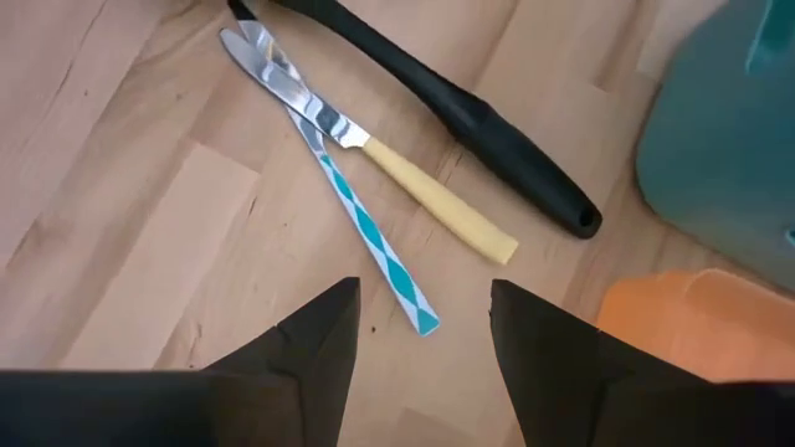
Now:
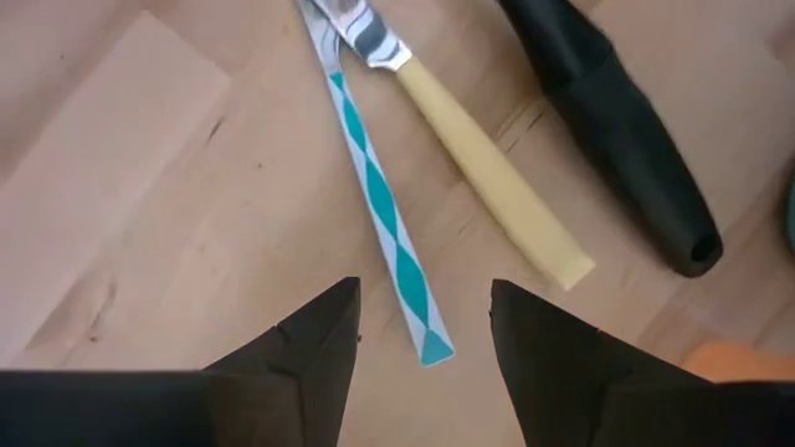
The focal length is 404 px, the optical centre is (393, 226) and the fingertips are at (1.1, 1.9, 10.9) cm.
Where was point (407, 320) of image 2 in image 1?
[403, 306]
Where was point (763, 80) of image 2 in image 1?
[596, 104]
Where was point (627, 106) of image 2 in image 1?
[510, 139]
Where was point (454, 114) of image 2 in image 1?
[404, 166]
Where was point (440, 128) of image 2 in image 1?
[397, 177]
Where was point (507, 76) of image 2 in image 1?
[433, 136]
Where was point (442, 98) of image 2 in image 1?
[395, 158]
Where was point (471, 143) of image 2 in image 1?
[420, 182]
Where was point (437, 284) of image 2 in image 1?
[419, 278]
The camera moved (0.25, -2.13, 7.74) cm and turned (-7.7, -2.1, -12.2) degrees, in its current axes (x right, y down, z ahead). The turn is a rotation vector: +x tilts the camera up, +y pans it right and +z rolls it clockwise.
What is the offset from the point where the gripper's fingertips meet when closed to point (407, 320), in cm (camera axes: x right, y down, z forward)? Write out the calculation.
Same point in image 1: (403, 306)
Lens distortion: small
With the camera's turn undone = (403, 306) rotated by (7.7, 2.1, 12.2) degrees = (406, 253)
Disparity in y = 253 - 320 = -67 px
Pixels from centre = 253 - 226 = 27 px
Depth = (focal length × move down - pixels from centre × move ahead) / disparity = (404 × (-2.13) - 27 × 7.74) / (-67) = (-860.52 - 208.98) / (-67) = -1069.5 / (-67) = 16.0 cm
Right of the camera = (x - centre x) × depth / focal length = (407 - 393) × 16.0 / 404 = 0.6 cm
Down from the camera = (y - centre y) × depth / focal length = (320 - 226) × 16.0 / 404 = 3.7 cm
From the fingertips = (right, down, depth) - fingertips = (0.6, 3.7, 16.0) - (1.1, 1.9, 10.9) = (-0.5, 1.8, 5.1) cm
Is that point where the fingertips would close? no
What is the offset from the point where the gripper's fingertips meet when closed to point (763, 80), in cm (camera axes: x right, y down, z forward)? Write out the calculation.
Same point in image 1: (596, 104)
Lens distortion: small
With the camera's turn undone = (596, 104) rotated by (7.7, 2.1, 12.2) degrees = (653, 91)
Disparity in x = 653 - 763 = -110 px
Pixels from centre = 653 - 393 = 260 px
Depth = (focal length × move right - pixels from centre × move ahead) / disparity = (404 × 0.25 - 260 × 7.74) / (-110) = (101 - 2012.4) / (-110) = -1911.4 / (-110) = 17.4 cm
Right of the camera ≈ 16.1 cm
Down from the camera ≈ -6.4 cm
From the fingertips = (right, down, depth) - fingertips = (16.1, -6.4, 17.4) - (1.1, 1.9, 10.9) = (15.0, -8.3, 6.5) cm
Is that point where the fingertips would close? no
